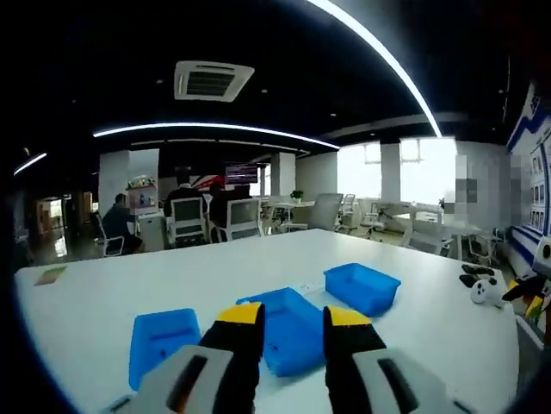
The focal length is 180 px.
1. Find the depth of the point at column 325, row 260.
2.2 feet.
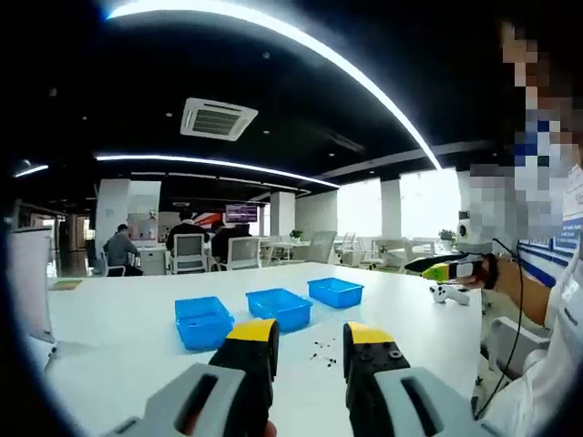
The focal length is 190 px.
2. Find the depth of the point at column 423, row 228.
13.4 feet.
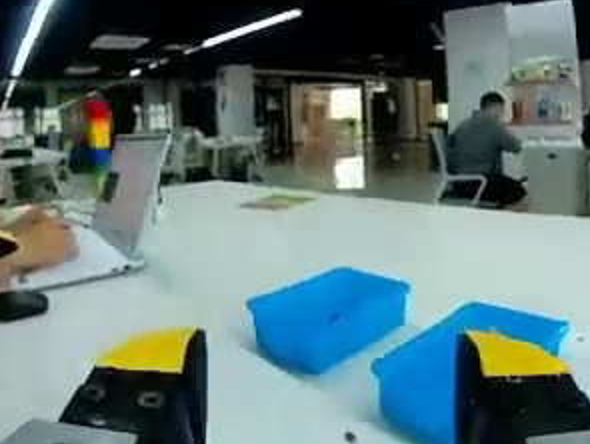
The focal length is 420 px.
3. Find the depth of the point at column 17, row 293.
1.8 feet.
